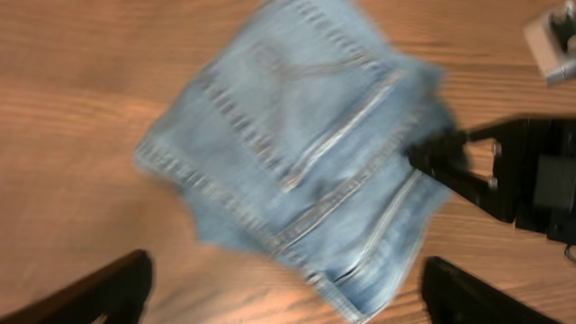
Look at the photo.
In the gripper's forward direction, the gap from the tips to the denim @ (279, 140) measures 7 inches.
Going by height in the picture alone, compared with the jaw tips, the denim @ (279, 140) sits higher.
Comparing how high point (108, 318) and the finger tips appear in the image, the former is lower.
